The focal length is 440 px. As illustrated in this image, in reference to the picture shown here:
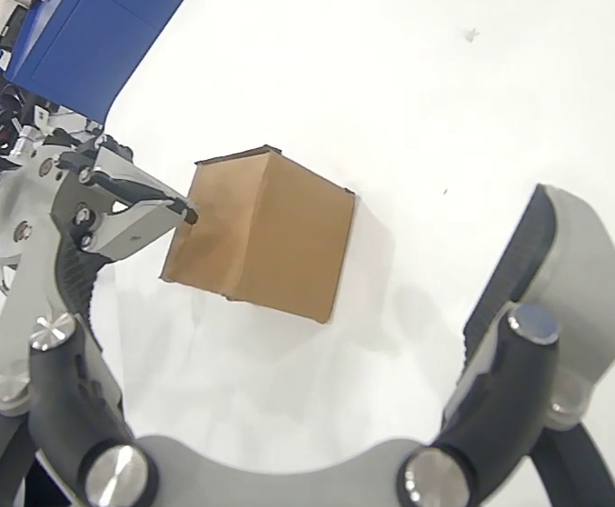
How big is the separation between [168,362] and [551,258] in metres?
0.342

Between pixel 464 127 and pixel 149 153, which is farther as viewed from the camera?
pixel 149 153

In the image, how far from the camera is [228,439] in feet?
1.001

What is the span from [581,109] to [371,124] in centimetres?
12.3

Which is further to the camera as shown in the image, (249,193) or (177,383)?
(177,383)

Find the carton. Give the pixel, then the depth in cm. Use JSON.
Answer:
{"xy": [268, 234], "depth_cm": 23.6}

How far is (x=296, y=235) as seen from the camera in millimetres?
250

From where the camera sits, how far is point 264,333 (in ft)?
1.011

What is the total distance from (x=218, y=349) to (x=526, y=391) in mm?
286

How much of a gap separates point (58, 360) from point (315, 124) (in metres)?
0.289

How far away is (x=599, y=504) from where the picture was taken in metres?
0.075

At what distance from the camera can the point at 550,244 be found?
8.5 centimetres

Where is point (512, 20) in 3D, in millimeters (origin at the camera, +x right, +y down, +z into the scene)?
(124, -137, 245)

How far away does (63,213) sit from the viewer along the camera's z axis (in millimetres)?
222

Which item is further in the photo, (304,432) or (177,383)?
(177,383)

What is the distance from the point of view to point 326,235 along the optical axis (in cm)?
26.7

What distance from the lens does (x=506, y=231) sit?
220mm

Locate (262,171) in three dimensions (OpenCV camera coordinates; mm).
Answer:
(-21, -45, 231)
